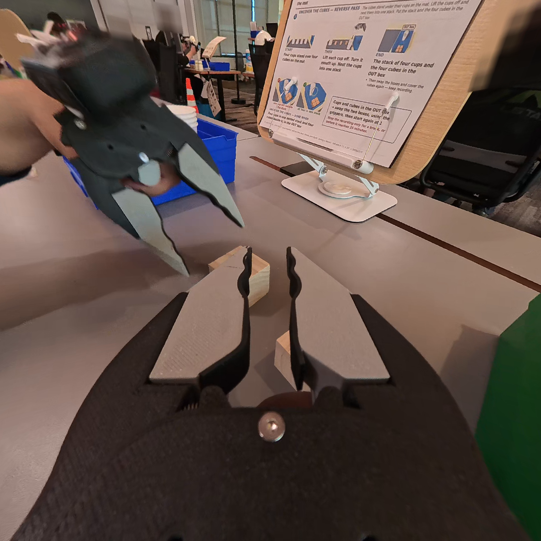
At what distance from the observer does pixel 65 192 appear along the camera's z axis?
0.477 meters

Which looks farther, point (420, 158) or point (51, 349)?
point (420, 158)

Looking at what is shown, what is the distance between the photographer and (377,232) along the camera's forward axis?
0.404 metres

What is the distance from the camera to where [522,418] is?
14.5 centimetres

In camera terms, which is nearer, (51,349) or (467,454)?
(467,454)

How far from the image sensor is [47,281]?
29.6cm

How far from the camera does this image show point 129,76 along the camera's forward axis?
0.112 meters

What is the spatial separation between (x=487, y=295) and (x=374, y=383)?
14.01 inches

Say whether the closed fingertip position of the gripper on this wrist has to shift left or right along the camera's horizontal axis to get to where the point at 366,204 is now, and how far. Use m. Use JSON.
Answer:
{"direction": "right", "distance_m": 0.199}

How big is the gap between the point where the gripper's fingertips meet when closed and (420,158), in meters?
0.275

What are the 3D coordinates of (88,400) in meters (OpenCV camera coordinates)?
(-0.046, 0.033, 0.058)

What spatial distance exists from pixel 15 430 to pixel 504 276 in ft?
1.908

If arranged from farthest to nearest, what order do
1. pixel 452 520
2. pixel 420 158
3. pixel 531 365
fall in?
1. pixel 420 158
2. pixel 531 365
3. pixel 452 520

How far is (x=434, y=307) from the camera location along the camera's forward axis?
287 millimetres

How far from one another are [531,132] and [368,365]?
1.783 meters

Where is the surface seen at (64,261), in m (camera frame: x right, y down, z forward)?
(-0.295, -0.013, 0.325)

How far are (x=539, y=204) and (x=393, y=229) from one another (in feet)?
9.988

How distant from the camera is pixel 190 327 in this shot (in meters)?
0.078

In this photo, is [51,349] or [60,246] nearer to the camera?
[51,349]

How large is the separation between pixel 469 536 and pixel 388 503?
12 millimetres

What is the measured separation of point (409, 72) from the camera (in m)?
0.287

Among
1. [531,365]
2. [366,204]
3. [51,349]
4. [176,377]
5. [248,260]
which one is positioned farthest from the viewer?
[366,204]

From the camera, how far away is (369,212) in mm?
447

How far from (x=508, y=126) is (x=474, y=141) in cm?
14.2

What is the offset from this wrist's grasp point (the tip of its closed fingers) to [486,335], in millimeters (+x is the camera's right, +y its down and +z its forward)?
(247, 89, 107)

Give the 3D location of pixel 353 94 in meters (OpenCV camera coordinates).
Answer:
(0.122, -0.260, 0.335)

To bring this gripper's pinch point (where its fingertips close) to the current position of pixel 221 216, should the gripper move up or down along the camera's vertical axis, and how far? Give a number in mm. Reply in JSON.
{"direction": "up", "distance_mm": 86}
